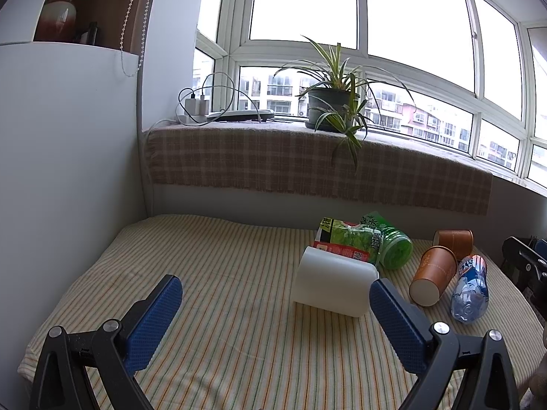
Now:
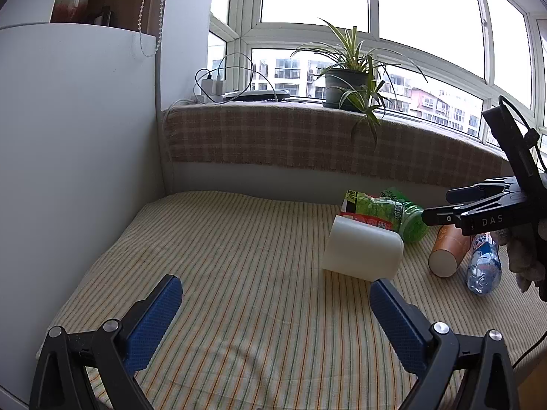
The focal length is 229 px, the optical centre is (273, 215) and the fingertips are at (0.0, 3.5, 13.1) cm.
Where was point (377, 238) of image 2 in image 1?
[350, 270]
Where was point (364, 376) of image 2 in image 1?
out of view
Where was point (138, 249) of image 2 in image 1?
[112, 274]
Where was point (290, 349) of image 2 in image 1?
[253, 384]
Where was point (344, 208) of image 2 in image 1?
[318, 237]
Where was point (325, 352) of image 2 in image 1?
[289, 387]
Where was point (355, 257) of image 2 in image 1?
[326, 291]
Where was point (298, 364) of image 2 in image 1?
[260, 399]
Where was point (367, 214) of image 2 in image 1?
[342, 244]
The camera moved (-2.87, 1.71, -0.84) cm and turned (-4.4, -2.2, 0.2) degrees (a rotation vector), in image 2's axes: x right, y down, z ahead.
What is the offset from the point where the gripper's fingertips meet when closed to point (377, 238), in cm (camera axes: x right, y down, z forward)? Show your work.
Match in image 1: (350, 270)
Lens distortion: too large to triangulate
Estimated depth: about 25.4 cm
Right of the camera: about 12.6 cm
Down from the camera: about 2.8 cm
From the fingertips = (right, down, depth) - fingertips = (12.6, 2.8, 25.4) - (0.0, 3.5, 13.1) = (12.6, -0.7, 12.3) cm
Between the fingers? no
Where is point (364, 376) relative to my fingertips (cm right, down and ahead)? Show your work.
Match in image 1: out of view, so can't triangulate
Estimated depth: about 16.4 cm
Right of the camera: about 8.6 cm
Down from the camera: about 15.4 cm
From the fingertips = (right, down, depth) - fingertips = (8.6, 15.4, 16.4) - (0.0, 3.5, 13.1) = (8.6, 11.9, 3.3) cm
Between the fingers? no
